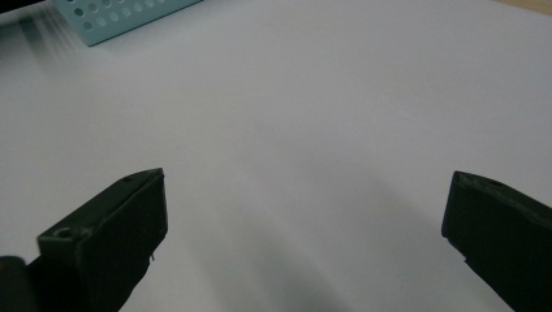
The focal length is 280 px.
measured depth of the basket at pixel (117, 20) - 333 mm
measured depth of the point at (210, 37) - 327 mm
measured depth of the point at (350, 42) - 290 mm
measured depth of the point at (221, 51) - 304 mm
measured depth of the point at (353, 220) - 172 mm
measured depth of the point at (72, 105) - 274 mm
